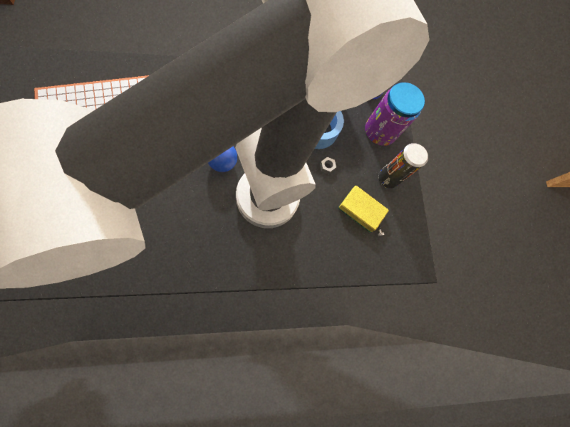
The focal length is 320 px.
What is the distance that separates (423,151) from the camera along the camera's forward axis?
0.65m

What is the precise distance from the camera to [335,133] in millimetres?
737

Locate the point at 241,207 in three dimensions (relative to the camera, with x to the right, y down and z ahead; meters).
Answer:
(-0.092, -0.013, 0.675)

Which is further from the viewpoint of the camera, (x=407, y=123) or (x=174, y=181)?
(x=407, y=123)

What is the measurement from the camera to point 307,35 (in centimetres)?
23.8

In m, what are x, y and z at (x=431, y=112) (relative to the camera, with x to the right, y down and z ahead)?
(0.790, -0.548, 1.731)

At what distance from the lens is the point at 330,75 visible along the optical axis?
0.25 meters

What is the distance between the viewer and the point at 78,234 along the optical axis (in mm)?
215

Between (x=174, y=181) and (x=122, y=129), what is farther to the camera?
(x=174, y=181)

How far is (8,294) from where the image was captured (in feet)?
1.98

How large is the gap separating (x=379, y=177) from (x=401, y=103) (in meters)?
0.17

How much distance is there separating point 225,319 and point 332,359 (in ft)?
2.62

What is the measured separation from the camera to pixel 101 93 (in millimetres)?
721

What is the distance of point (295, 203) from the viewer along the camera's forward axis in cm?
69.2

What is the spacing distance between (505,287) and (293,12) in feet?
5.63

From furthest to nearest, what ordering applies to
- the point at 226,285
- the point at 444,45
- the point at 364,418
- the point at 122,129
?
the point at 444,45, the point at 226,285, the point at 364,418, the point at 122,129

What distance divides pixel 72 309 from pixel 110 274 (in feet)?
2.68
